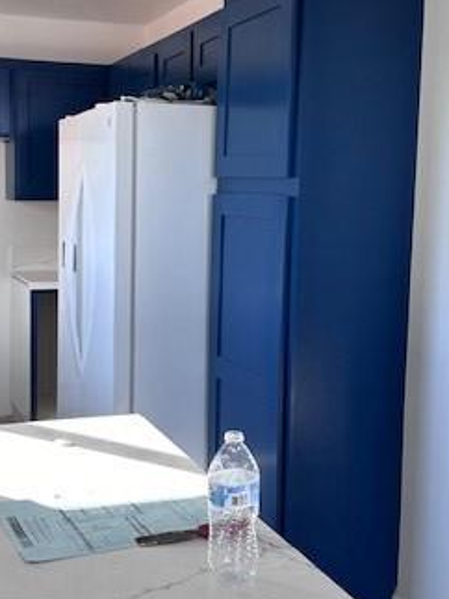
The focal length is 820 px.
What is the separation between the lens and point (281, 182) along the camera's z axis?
253 centimetres

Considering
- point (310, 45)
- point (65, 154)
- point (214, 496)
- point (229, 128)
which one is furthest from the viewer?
point (65, 154)

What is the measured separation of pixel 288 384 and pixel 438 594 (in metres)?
0.76

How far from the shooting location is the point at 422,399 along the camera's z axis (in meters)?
2.59

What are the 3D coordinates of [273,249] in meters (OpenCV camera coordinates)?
(0.15, -0.16, 2.58)

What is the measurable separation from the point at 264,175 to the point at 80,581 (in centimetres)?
180

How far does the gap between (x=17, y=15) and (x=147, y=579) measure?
409 centimetres

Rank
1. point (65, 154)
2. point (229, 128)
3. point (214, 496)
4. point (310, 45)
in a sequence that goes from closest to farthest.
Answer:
point (214, 496) → point (310, 45) → point (229, 128) → point (65, 154)

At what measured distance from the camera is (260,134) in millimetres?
2636

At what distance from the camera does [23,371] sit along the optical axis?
4.41m

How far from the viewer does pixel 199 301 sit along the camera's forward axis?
319 cm

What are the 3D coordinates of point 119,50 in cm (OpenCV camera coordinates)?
(-63, -150, 481)

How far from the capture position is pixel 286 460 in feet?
8.35

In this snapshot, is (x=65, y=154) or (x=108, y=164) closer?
(x=108, y=164)

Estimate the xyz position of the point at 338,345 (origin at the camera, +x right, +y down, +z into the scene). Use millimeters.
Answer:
(345, 140, 2554)

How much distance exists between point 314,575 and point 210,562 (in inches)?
5.4

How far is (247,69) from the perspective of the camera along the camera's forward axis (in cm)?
269

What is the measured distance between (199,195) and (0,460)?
1841mm

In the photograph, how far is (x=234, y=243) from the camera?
2.89 meters

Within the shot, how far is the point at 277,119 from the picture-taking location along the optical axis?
250cm

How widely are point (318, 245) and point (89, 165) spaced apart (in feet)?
4.06

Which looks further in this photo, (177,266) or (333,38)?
(177,266)

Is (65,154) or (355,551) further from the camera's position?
(65,154)
